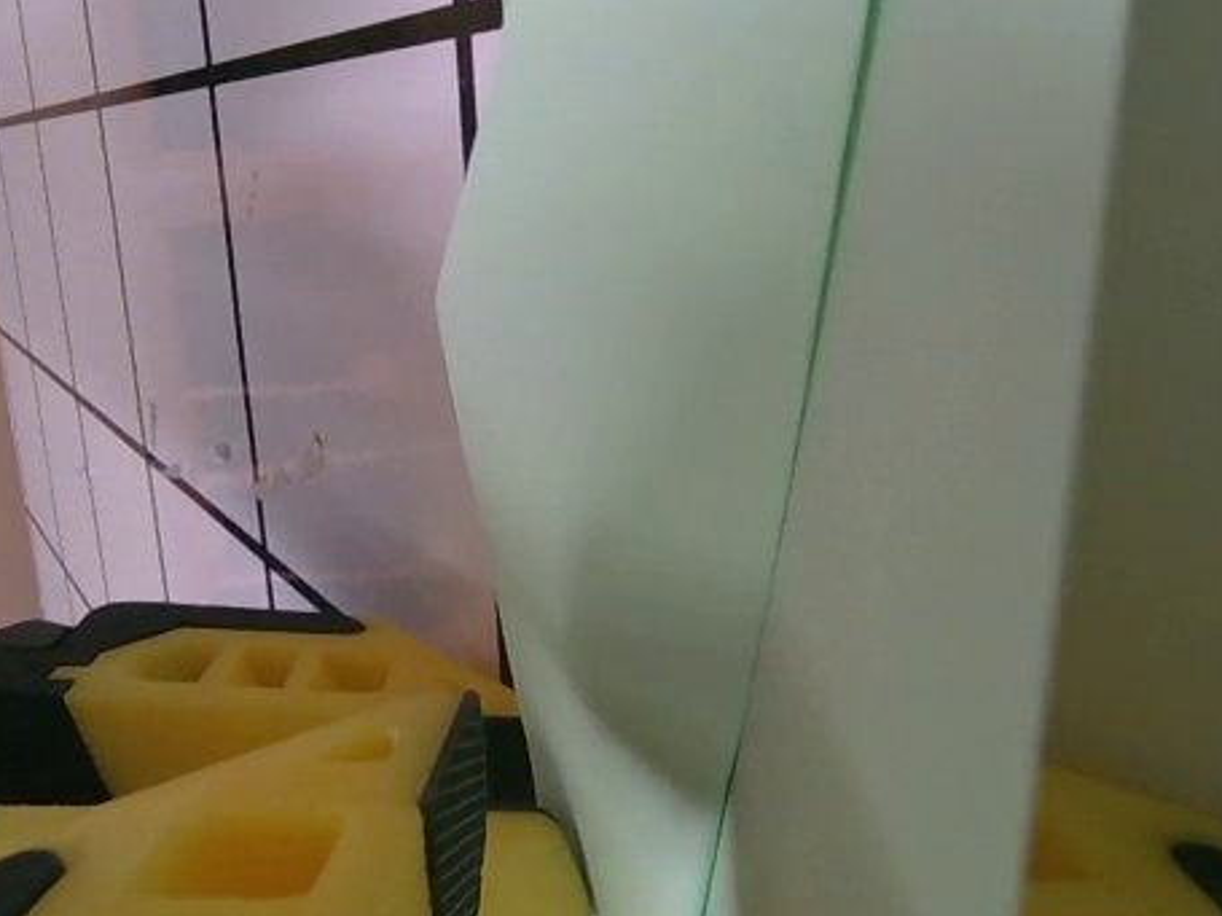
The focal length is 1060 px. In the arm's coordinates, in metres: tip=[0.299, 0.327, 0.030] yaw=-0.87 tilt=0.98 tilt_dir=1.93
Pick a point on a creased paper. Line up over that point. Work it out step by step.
Creased paper: pixel (804, 232)
Spot straight below the gripper: (659, 722)
Offset right in the image: about 0.018 m
Offset up in the image: about 0.045 m
Image right, in the arm's axes = (cos(yaw), sin(yaw)) = (cos(-0.87), sin(-0.87)) = (0.645, -0.764)
Image up, in the arm's axes = (-sin(yaw), cos(yaw)) = (0.764, 0.645)
Move = offset right * image right + offset up * image up = 0.018 * (0.645, -0.764) + 0.045 * (0.764, 0.645) = (0.046, 0.015) m
Target = tip + move = (0.299, 0.327) + (0.046, 0.015) = (0.345, 0.342) m
Distance to move = sqrt(0.046^2 + 0.015^2) = 0.048 m
Lined up before the move (within 0.02 m)? 0.048 >= 0.02, so no
